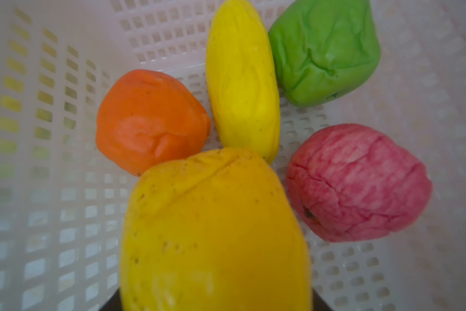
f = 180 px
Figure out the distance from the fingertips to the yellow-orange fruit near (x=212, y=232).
The gap is 48 millimetres.
